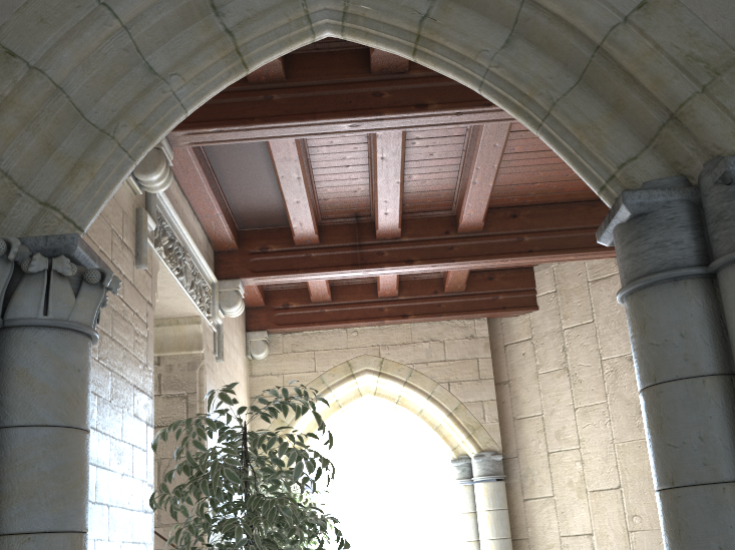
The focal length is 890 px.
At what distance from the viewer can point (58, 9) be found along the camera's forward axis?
2.14m

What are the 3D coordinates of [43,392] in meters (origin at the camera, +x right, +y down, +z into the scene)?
(-0.73, 0.27, 2.00)

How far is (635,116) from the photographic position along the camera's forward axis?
84.4 inches

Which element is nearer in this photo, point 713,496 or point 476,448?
point 713,496

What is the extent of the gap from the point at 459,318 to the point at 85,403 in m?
5.90

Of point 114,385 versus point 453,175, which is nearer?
point 114,385

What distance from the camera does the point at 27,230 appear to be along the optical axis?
213 cm

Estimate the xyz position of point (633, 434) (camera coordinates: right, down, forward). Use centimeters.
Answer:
(207, 124, 691)

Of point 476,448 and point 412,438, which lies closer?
point 476,448

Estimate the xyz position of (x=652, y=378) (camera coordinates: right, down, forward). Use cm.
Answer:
(65, 24, 204)

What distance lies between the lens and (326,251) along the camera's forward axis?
637 cm

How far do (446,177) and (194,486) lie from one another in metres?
3.14

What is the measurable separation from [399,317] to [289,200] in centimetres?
243

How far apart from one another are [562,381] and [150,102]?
5.81 m

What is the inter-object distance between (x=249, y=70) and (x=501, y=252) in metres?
4.21

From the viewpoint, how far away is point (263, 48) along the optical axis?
2340mm

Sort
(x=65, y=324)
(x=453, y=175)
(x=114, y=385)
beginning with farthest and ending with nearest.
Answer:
(x=453, y=175) > (x=114, y=385) > (x=65, y=324)

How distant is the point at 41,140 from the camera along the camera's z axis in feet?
7.00

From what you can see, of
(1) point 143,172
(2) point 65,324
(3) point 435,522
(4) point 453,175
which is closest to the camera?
(2) point 65,324

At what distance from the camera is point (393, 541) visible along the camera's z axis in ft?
29.8

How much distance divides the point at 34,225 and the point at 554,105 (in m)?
1.30

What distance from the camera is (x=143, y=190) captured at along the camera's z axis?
4.45 meters

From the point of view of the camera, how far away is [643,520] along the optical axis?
6734 mm
